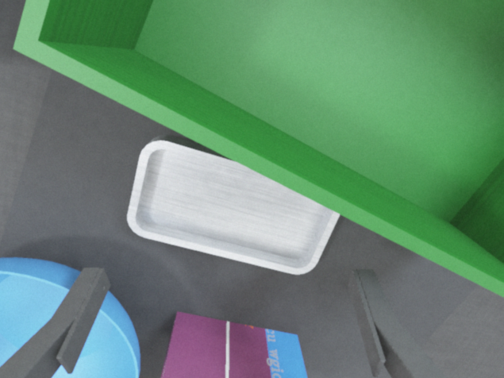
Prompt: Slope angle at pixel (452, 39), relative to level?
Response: ~0 deg

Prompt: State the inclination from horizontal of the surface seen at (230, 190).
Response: ~0 deg

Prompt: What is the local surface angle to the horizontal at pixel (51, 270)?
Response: ~74 deg

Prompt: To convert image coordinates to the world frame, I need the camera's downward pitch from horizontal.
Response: ~68 deg

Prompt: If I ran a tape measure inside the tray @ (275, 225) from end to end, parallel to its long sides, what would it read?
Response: ~8.6 centimetres

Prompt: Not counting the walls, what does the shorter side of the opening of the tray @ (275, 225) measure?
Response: ~4.0 centimetres

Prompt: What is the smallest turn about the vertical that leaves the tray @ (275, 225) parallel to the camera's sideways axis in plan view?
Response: ~18 deg

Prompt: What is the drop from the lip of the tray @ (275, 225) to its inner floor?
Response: ~0.8 centimetres

